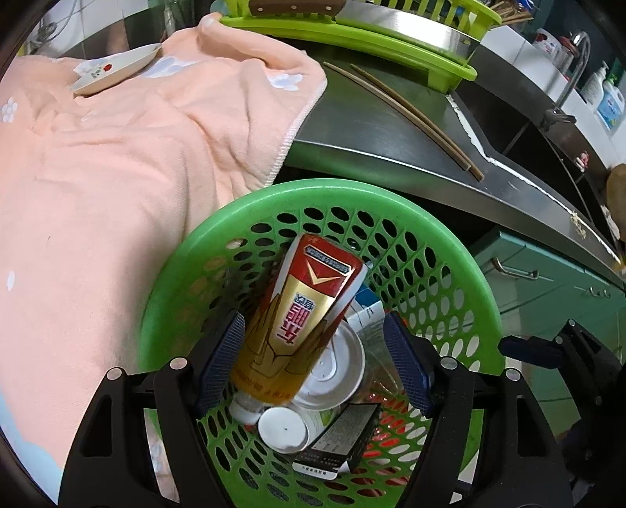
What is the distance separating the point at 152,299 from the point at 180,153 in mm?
98

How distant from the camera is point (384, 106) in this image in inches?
8.41

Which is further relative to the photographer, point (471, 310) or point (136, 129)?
point (471, 310)

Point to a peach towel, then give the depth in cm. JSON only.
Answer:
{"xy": [137, 156], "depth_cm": 12.6}

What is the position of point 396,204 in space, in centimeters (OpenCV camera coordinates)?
(6.7, -4.0, 18.8)

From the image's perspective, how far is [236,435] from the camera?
0.503 ft

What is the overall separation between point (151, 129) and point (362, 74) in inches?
10.17

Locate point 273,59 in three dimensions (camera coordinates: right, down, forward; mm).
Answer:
(-47, -217, 205)

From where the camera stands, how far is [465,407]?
1.91 inches

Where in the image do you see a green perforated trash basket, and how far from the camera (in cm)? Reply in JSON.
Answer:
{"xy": [168, 285], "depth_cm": 13.5}

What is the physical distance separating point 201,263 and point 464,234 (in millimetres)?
291

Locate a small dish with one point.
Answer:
(117,74)

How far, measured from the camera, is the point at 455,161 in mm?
188

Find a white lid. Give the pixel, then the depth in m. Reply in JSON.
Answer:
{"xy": [336, 371], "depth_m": 0.202}

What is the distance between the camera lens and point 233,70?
199 millimetres

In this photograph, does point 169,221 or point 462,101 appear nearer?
point 169,221

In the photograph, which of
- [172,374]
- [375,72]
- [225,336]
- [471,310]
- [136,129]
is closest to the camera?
[172,374]

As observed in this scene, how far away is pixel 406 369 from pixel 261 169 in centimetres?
15.9

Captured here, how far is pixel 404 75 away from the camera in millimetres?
280

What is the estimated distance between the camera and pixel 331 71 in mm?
241

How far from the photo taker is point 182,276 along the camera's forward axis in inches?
5.70

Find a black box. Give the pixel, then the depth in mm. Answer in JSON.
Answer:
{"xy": [344, 433], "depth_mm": 187}
